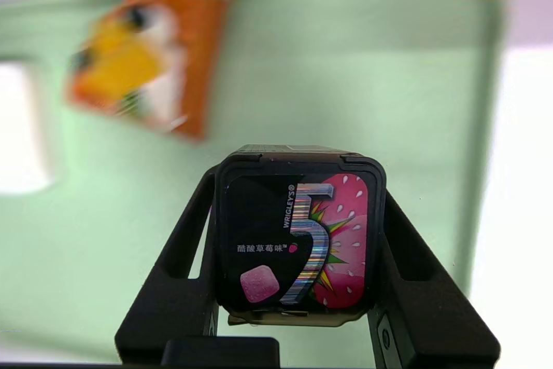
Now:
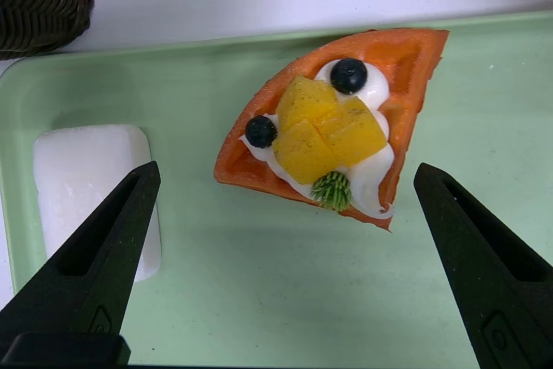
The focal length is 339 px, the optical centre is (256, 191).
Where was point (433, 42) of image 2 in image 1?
out of view
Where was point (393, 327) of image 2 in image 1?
hidden
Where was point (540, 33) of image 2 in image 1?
out of view
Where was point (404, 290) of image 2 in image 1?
hidden
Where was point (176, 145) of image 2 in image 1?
hidden
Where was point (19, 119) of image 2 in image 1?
out of view
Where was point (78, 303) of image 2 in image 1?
on the gripper
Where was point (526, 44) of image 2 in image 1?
out of view
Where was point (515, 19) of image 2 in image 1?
out of view
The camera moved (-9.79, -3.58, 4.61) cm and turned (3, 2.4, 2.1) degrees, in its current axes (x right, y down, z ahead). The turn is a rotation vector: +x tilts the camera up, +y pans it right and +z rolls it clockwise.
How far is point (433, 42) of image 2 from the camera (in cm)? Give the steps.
Match in image 1: out of view, so can't triangulate
Estimated depth ≈ 13.0 cm
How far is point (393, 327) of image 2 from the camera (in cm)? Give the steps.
Match in image 1: hidden, so can't triangulate
Estimated depth ≈ 18.6 cm
